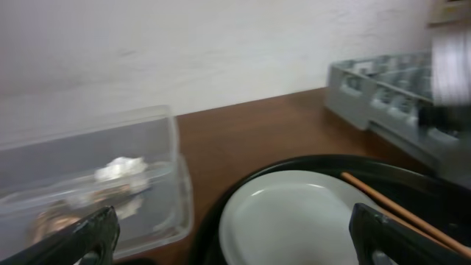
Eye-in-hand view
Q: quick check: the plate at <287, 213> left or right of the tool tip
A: right
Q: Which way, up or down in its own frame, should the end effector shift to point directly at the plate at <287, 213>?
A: down
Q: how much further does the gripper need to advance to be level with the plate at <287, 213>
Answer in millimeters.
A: 162 millimeters
